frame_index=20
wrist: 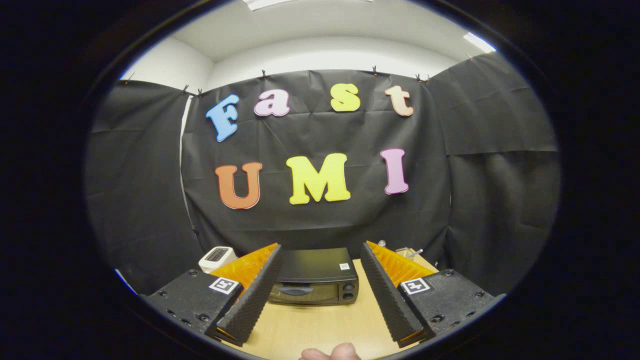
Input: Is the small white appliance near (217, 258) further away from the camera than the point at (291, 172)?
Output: no
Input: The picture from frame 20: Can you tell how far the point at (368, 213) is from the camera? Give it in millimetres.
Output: around 878 mm
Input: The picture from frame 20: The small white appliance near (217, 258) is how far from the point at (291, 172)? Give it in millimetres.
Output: around 652 mm
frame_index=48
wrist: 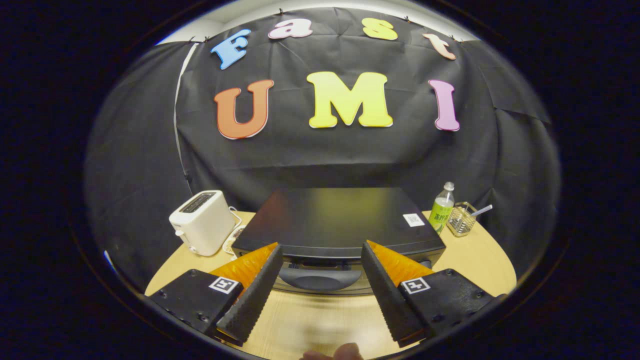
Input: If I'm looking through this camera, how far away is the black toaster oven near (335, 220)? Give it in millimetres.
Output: around 254 mm
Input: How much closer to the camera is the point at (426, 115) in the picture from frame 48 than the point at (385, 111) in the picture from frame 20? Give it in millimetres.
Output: 352 mm
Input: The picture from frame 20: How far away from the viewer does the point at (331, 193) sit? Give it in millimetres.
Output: around 898 mm
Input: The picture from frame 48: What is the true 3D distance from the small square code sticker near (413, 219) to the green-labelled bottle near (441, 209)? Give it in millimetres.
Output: around 191 mm
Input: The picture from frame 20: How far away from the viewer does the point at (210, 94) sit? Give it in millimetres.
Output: around 843 mm
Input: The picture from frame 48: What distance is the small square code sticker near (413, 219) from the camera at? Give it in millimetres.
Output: around 231 mm
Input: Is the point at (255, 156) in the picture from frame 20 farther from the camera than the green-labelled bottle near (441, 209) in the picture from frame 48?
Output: yes
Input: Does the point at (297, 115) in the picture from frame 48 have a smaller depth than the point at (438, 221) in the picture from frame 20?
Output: yes
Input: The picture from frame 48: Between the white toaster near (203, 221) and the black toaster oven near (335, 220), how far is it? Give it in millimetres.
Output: around 361 mm
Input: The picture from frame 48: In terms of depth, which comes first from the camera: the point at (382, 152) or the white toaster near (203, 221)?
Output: the white toaster near (203, 221)
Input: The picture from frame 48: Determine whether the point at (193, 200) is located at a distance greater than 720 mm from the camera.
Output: no
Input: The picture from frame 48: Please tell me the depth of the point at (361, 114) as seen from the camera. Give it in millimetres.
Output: around 590 mm
